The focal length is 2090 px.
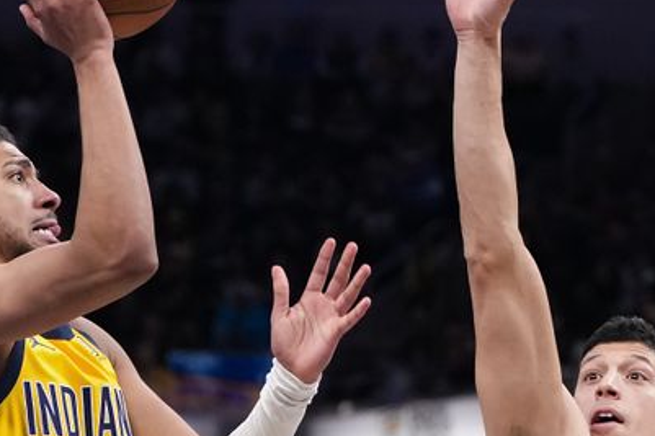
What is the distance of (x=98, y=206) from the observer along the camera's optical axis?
3876 millimetres

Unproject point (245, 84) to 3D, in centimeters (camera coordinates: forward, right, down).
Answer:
(2253, -88, -144)

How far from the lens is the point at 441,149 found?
2125 centimetres

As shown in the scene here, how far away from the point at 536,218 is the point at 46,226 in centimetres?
1536

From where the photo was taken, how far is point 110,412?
174 inches

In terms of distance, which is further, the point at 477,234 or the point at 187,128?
the point at 187,128

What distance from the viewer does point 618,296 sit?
58.5ft

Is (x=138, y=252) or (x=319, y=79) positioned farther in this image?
(x=319, y=79)

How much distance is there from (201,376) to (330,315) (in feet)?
42.3

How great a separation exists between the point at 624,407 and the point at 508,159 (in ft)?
2.37

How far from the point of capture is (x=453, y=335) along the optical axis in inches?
701

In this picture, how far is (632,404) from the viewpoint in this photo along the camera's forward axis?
15.4ft

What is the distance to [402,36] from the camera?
23.7m

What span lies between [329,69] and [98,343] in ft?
59.9

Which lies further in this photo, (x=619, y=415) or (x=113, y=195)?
(x=619, y=415)

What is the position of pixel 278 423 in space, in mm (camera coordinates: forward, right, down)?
(4479, -105, 442)

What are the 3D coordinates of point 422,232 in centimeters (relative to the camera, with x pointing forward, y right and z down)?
(2018, 92, 14)

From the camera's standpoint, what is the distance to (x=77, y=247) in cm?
388

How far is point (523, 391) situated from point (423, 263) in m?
14.9

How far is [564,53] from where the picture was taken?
23.6m

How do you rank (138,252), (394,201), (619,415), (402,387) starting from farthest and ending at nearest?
(394,201)
(402,387)
(619,415)
(138,252)

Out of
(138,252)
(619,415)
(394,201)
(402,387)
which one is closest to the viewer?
(138,252)

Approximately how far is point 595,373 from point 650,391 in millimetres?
131
